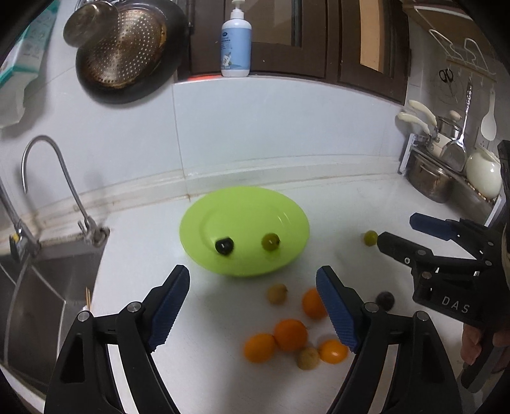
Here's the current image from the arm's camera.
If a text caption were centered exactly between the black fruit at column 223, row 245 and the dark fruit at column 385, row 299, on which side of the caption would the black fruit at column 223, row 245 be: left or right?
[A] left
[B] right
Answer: [A] left
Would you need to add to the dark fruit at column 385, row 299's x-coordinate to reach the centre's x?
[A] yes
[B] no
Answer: [B] no
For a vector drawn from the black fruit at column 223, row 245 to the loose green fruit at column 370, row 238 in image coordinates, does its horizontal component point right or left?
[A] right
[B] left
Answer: [A] right
